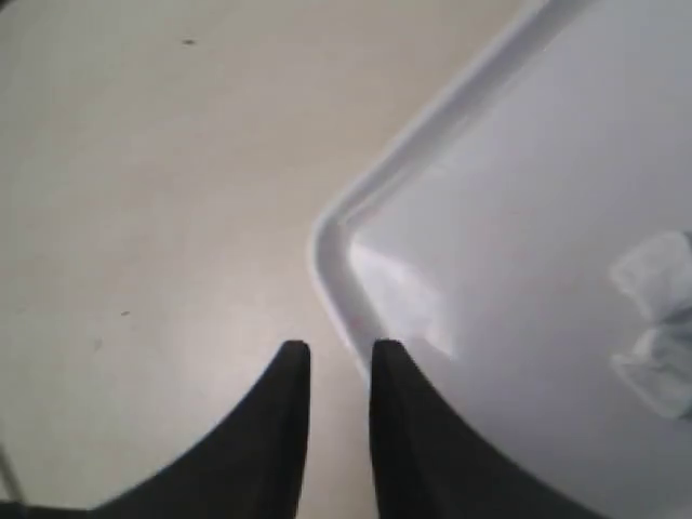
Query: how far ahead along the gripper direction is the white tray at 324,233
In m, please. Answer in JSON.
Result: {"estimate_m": 0.166}
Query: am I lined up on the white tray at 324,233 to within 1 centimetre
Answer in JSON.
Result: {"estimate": false}
